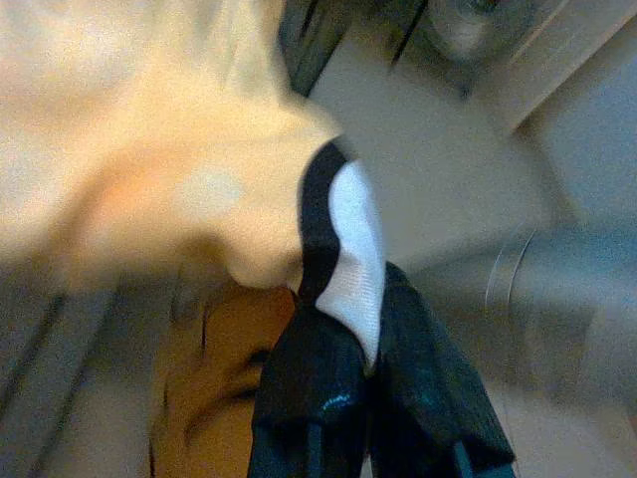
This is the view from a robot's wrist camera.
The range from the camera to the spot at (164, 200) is 8 centimeters.
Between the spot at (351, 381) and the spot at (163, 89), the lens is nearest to the spot at (351, 381).
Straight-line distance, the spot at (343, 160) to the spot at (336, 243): 2 centimeters.
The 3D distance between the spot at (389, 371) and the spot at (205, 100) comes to 8 centimeters.
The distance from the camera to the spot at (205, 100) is 10 centimeters.
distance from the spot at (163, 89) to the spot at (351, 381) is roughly 8 centimeters
